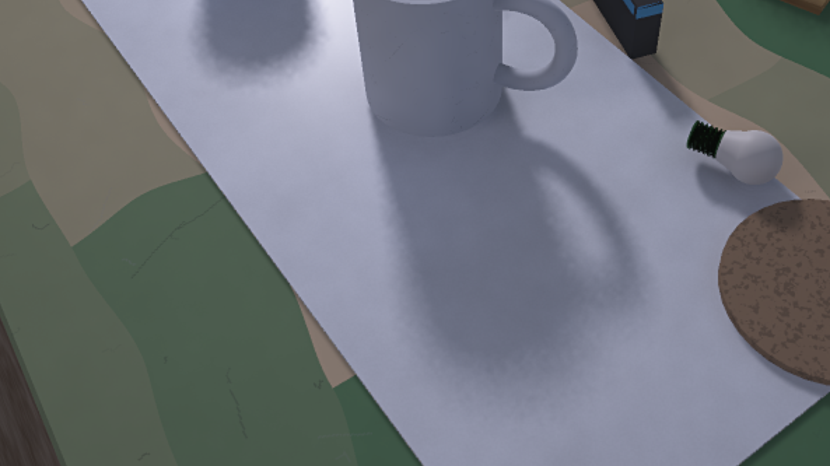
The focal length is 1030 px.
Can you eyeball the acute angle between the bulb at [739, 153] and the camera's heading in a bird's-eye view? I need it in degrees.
53

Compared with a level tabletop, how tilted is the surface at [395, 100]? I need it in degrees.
90

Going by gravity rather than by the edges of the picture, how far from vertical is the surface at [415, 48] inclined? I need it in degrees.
0

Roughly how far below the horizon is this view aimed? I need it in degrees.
53

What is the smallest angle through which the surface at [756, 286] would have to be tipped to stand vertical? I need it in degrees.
90

